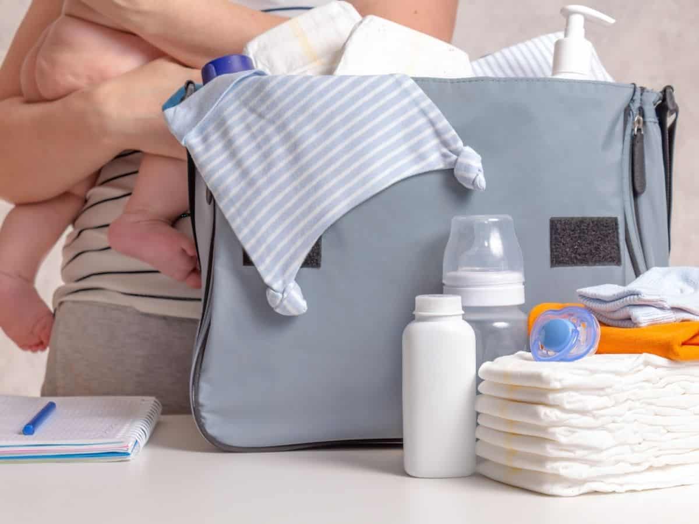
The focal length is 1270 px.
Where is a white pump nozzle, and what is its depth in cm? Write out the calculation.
Location: (576, 42)
Opposite edges: (565, 77), (587, 7)
Size in the image = √((587 − 565)² + (77 − 7)²) = 73 px
Real size ≈ 6.1 cm
Distance = focal length × real size ÷ size in the image = 1270 × 6.1 ÷ 73 = 106.1 cm
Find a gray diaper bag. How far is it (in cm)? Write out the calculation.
Location: (399, 252)
Opposite edges: (193, 402), (675, 105)
Size in the image = √((675 − 193)² + (402 − 105)²) = 566 px
Real size ≈ 45.0 cm
Distance = focal length × real size ÷ size in the image = 1270 × 45.0 ÷ 566 = 101.0 cm
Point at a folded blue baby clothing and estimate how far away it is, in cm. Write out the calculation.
Location: (310, 157)
Opposite edges: (204, 177), (455, 132)
Size in the image = √((455 − 204)² + (177 − 132)²) = 255 px
Real size ≈ 20.0 cm
Distance = focal length × real size ÷ size in the image = 1270 × 20.0 ÷ 255 = 99.6 cm
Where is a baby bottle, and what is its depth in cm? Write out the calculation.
Location: (489, 283)
Opposite edges: (475, 216), (501, 356)
Size in the image = √((501 − 475)² + (356 − 216)²) = 142 px
Real size ≈ 11.0 cm
Distance = focal length × real size ÷ size in the image = 1270 × 11.0 ÷ 142 = 98.4 cm
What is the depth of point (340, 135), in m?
0.991
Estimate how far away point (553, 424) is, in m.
0.866
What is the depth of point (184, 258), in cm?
114.8
